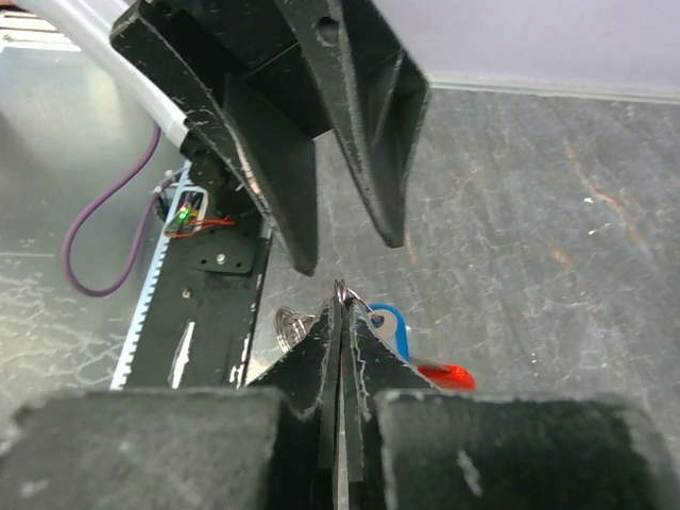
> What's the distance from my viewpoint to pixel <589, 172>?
Approximately 583 millimeters.
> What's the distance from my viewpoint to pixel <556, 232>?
Approximately 541 millimeters.
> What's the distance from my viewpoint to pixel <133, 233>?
Approximately 543 millimeters.
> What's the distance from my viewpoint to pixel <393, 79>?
Approximately 187 millimeters.
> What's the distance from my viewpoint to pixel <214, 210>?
Approximately 539 millimeters.
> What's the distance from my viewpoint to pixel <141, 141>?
Approximately 611 millimeters.
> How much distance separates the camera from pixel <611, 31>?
Approximately 644 millimeters.
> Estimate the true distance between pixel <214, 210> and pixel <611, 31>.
Approximately 607 millimeters.
